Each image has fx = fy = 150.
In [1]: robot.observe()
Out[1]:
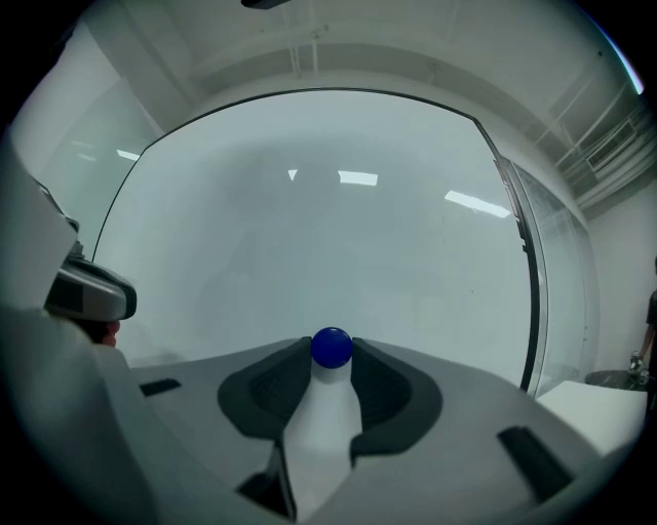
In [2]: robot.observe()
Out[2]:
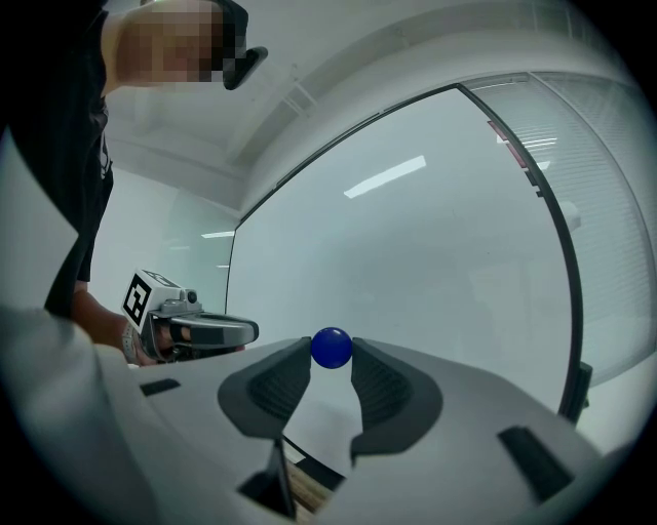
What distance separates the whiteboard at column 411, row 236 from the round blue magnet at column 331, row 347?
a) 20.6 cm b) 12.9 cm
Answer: a
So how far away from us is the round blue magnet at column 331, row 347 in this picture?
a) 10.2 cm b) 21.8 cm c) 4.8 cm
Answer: a
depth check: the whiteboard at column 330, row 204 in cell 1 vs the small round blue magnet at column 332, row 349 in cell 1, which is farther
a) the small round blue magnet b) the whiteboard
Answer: b
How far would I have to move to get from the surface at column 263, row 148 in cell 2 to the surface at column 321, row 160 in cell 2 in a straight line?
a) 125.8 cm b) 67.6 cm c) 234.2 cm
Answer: c
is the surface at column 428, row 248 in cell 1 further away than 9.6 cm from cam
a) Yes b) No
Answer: a
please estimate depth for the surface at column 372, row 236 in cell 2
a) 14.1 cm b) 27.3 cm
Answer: b
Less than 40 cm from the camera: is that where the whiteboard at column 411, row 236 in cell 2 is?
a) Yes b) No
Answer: a
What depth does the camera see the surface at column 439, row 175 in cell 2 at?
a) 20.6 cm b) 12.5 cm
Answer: a
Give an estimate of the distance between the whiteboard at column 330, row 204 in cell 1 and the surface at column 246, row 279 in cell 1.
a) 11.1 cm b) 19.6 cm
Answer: a
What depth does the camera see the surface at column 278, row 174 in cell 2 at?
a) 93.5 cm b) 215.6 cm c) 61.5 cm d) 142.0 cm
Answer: d
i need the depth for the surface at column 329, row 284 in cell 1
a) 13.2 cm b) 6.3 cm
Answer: a
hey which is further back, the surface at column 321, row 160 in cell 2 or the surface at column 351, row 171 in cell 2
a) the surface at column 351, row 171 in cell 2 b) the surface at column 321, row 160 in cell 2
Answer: b
